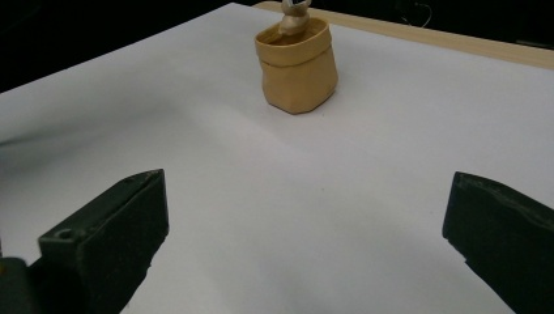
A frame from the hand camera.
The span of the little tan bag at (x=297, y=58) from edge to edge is 7.3 centimetres.
